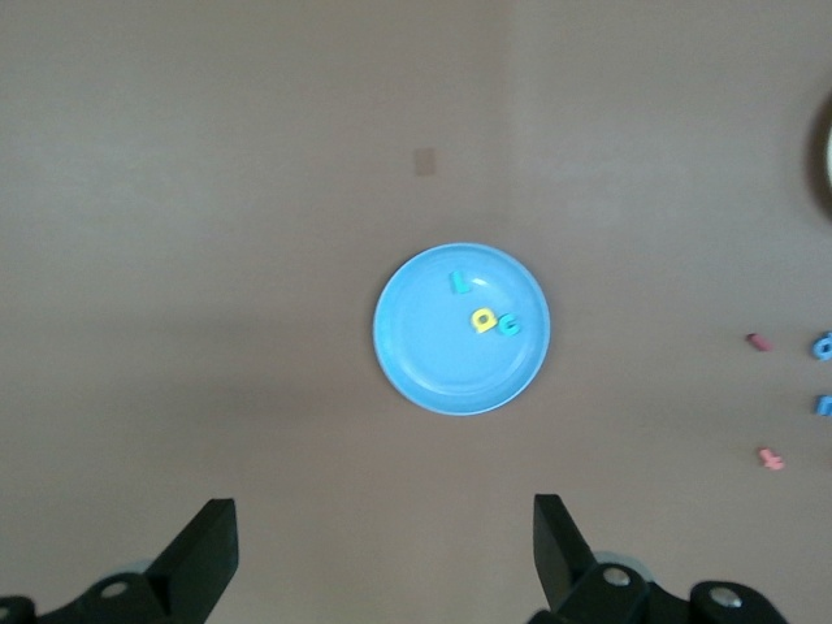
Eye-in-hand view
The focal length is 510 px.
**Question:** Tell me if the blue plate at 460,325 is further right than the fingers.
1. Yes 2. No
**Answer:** 1

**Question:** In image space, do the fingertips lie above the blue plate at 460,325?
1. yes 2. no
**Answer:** 2

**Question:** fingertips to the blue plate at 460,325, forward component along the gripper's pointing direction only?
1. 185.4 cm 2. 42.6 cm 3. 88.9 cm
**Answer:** 2

